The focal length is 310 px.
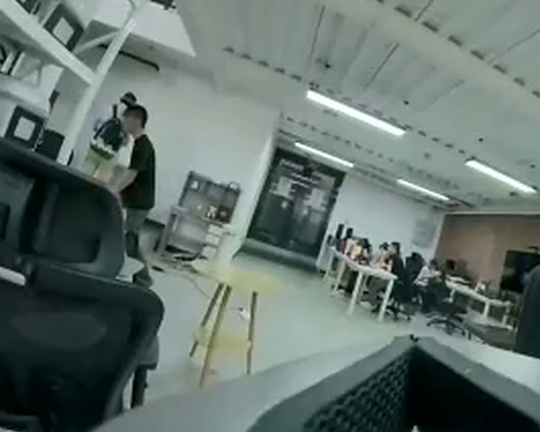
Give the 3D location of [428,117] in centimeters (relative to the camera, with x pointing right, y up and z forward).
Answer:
(190.7, 127.2, 338.3)

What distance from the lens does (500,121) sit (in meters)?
2.625

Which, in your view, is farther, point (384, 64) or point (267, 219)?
point (267, 219)

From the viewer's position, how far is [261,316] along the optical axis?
3569 millimetres

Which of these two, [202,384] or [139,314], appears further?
[202,384]

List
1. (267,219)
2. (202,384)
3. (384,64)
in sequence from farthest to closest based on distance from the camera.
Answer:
(267,219), (384,64), (202,384)

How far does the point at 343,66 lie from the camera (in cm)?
324.6

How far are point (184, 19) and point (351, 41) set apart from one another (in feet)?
6.053

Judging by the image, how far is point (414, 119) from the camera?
3640 mm

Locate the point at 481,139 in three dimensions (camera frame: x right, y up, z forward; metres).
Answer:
(2.659, 1.016, 3.243)

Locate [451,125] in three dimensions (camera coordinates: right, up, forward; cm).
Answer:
(219.9, 117.5, 330.2)

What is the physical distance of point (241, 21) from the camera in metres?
3.247

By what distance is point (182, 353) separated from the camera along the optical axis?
2.353 meters

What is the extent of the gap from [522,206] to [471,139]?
1.618 m

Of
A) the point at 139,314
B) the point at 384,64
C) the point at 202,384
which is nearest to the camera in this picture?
the point at 139,314

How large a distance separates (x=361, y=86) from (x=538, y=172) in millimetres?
2914

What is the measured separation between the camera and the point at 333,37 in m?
2.787

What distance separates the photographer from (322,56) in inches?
127.40

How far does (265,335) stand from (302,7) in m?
3.102

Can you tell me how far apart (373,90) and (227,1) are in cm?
192.5

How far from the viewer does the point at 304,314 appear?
3.980 m

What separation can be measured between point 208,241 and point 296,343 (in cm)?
251.7

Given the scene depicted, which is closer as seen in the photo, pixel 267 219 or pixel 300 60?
pixel 300 60
